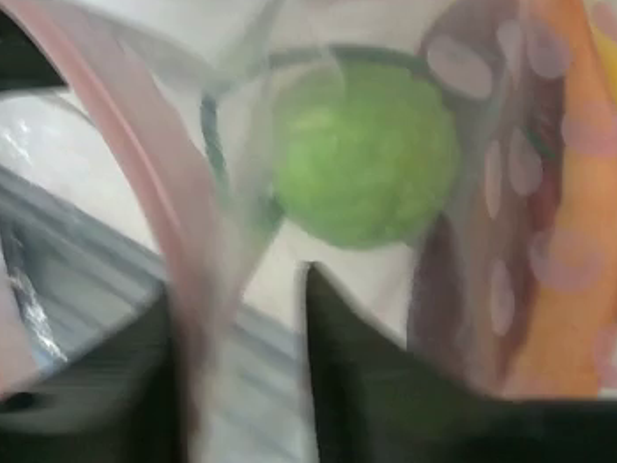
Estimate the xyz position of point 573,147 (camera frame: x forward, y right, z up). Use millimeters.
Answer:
(352, 130, 42)

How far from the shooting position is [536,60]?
0.37m

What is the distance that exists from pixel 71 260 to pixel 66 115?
115 mm

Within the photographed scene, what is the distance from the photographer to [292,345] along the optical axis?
443 millimetres

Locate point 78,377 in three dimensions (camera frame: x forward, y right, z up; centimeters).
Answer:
(8.4, -2.9, -1.8)

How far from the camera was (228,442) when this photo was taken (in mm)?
462

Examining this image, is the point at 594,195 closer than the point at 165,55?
Yes

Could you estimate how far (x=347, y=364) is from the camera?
9.0 cm

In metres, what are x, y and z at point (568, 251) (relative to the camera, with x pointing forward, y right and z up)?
(0.344, 0.124, -0.010)

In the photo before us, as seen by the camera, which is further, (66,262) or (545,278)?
(66,262)

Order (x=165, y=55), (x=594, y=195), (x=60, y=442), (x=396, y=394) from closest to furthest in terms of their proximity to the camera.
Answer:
(x=60, y=442) < (x=396, y=394) < (x=594, y=195) < (x=165, y=55)

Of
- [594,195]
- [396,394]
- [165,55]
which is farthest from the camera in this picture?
[165,55]

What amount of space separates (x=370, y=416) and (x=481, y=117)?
0.33m

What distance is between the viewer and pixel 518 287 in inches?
13.91

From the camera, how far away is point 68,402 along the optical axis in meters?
0.07

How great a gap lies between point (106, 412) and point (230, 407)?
0.41 metres

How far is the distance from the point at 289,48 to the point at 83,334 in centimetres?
26.7

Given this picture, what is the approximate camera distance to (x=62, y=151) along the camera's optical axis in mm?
535

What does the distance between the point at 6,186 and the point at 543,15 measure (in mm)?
431

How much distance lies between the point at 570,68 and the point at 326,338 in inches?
11.91

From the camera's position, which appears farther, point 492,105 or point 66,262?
point 66,262

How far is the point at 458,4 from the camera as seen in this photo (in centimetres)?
39.5

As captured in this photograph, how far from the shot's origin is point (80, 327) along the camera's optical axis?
52.4 cm
